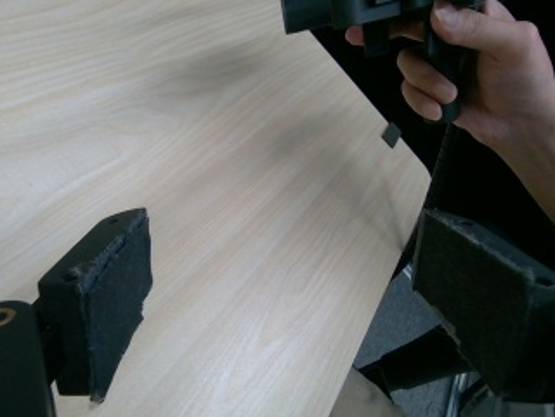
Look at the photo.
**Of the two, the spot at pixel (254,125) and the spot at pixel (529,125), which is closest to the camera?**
The spot at pixel (529,125)

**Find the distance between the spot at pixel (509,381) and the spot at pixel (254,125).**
12 inches

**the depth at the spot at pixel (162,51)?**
12 inches

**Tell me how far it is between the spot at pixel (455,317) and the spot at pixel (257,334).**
7 inches

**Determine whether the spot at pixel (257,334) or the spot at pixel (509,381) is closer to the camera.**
The spot at pixel (509,381)

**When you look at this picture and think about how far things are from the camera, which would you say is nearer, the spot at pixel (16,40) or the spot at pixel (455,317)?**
The spot at pixel (455,317)

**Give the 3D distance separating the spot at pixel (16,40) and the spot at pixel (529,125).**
14 inches

